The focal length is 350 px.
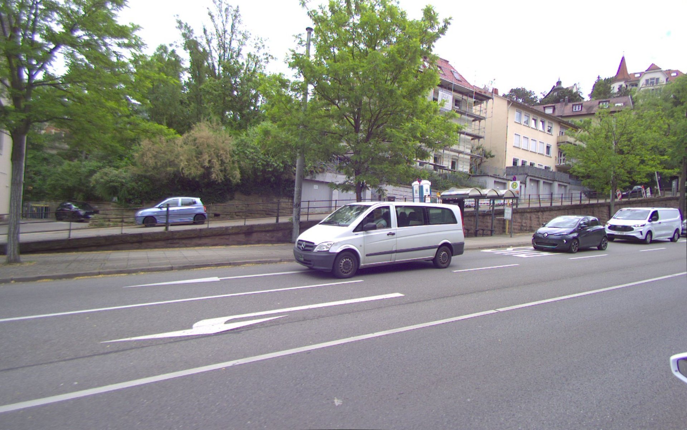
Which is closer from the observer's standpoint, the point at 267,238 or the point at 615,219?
the point at 267,238

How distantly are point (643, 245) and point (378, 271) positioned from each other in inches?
611

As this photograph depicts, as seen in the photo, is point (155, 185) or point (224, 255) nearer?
point (224, 255)

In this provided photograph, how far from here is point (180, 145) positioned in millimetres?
19979

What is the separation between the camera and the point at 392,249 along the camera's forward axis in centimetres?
938

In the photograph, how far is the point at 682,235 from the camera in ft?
76.3

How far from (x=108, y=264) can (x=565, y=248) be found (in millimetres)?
16900

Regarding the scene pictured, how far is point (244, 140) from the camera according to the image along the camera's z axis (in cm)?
2116

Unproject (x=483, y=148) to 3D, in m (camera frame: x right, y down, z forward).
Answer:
(16.76, -8.12, 43.05)

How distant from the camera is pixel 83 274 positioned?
837 centimetres

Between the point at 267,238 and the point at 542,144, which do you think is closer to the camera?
the point at 267,238

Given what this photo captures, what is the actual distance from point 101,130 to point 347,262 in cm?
796

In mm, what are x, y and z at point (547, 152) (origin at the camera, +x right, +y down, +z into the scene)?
(27399, -8549, 47906)

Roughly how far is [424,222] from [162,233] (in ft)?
31.3

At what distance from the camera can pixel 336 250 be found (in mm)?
8559

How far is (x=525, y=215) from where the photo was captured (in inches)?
993

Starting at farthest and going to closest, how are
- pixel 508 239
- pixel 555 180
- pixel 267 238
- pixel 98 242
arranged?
pixel 555 180 > pixel 508 239 > pixel 267 238 > pixel 98 242

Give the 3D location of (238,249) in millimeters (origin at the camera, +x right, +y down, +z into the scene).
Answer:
(-3748, 1082, 12246)

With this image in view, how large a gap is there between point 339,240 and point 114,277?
521 centimetres

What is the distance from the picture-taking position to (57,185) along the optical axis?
105 ft

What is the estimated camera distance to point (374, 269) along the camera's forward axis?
31.4ft

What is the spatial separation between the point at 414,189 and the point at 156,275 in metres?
22.6

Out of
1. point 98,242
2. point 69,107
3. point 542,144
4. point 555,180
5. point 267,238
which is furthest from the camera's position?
point 542,144
